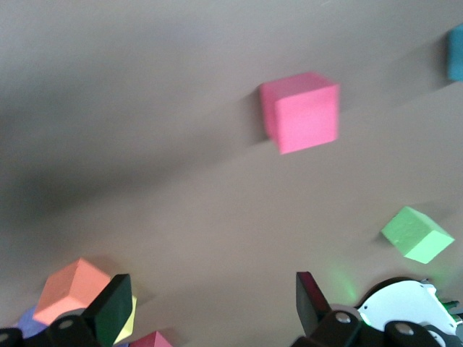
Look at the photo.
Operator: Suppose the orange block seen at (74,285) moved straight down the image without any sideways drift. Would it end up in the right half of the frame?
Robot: no
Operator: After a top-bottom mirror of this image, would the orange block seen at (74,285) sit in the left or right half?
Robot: left
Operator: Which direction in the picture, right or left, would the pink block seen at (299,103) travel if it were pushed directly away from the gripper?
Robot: right
